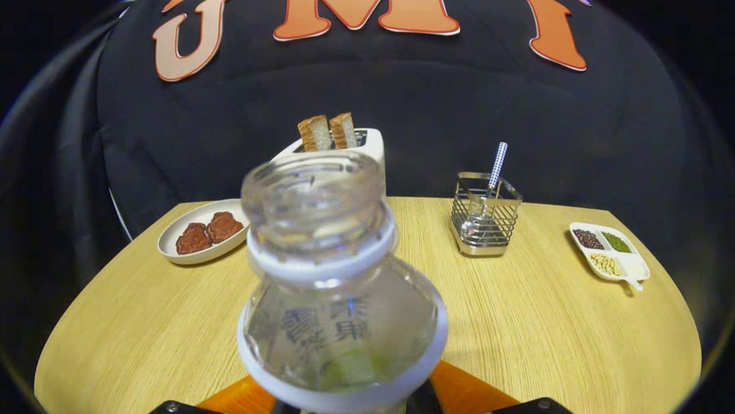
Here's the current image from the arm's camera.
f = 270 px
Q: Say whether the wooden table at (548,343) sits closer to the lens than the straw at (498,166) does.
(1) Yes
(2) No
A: 1
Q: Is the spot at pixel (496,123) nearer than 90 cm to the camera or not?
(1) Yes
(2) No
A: 1
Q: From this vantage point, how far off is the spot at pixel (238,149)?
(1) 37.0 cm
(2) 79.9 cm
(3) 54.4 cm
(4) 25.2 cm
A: 3
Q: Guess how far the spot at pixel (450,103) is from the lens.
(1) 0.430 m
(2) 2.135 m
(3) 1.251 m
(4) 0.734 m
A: 1
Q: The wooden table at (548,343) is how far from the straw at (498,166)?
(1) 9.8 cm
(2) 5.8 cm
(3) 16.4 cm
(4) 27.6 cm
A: 4
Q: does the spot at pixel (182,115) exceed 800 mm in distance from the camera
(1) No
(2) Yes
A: 1
